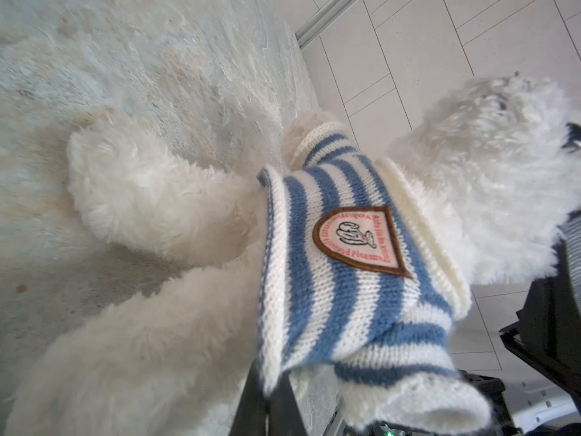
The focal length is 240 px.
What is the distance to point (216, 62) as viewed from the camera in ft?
1.044

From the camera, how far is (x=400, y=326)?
0.085 metres

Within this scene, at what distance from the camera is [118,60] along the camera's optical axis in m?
0.194

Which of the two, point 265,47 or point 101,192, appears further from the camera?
point 265,47

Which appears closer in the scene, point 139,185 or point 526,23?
point 139,185

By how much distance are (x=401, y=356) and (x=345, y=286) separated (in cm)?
2.7

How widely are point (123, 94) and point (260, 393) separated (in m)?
0.223

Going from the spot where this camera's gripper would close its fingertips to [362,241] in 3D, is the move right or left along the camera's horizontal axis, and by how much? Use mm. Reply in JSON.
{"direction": "right", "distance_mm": 37}

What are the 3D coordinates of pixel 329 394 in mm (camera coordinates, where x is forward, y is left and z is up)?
(292, -46, -201)

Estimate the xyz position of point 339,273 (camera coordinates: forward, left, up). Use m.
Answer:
(0.085, -0.016, -0.018)

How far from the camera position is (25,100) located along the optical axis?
131 millimetres

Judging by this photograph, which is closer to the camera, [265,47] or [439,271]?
[439,271]

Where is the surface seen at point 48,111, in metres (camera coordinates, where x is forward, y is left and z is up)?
(0.139, 0.150, 0.062)

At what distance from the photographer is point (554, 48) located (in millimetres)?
515

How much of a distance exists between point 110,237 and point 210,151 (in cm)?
13.8

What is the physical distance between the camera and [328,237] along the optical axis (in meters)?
0.093

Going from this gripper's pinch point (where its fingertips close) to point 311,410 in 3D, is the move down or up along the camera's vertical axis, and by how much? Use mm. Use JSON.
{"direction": "down", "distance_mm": 138}

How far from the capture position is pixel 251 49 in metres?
0.418

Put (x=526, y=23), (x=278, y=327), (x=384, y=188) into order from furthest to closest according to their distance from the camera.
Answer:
(x=526, y=23) > (x=384, y=188) > (x=278, y=327)

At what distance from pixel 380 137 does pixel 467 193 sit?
57.5 centimetres

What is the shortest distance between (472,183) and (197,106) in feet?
0.814

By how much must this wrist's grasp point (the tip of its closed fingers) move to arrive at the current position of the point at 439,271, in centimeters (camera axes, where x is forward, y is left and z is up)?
(1.1, -6.8, 3.6)

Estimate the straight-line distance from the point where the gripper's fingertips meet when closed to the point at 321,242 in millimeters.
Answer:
52

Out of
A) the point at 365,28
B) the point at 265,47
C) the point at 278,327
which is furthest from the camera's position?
the point at 365,28

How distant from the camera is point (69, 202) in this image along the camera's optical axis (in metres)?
0.133

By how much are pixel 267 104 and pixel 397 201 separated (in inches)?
13.43

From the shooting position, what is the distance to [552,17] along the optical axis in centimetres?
51.5
